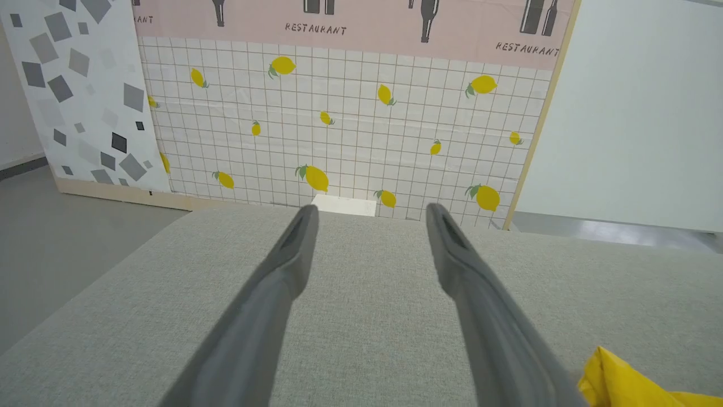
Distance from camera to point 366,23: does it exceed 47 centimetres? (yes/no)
Yes

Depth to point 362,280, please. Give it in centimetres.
Roughly 30.9 centimetres.

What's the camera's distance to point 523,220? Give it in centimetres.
Point 523,220 sits about 114.8 centimetres away.

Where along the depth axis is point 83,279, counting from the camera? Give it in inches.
29.5 inches from the camera.

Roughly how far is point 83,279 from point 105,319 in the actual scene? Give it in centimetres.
I'd say 74.9 centimetres.

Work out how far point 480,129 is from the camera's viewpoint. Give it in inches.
That's 33.1 inches.

